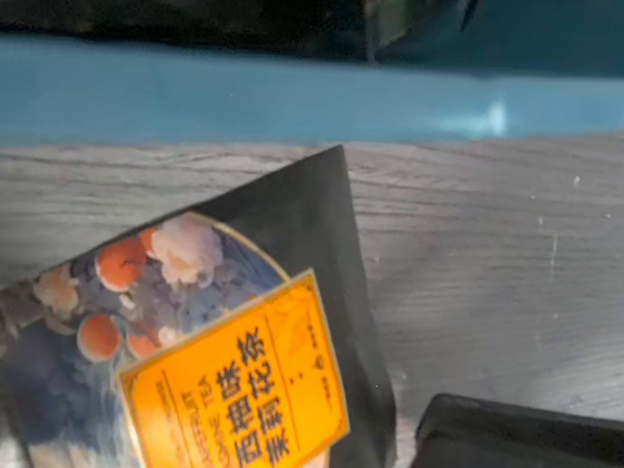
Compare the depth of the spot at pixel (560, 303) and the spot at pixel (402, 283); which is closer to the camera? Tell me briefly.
The spot at pixel (402, 283).
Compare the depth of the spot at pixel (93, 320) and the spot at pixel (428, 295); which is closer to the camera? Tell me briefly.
The spot at pixel (93, 320).
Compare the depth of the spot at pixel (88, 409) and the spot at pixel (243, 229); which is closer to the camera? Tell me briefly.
The spot at pixel (88, 409).
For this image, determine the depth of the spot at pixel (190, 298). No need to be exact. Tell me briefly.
Depth: 12 centimeters.
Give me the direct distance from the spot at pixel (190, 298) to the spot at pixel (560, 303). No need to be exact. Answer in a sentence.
The distance is about 16 centimeters.
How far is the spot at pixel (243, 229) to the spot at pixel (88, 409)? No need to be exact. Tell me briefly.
Around 5 centimeters.
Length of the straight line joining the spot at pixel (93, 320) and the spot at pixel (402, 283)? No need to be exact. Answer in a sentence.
I get 9 centimeters.
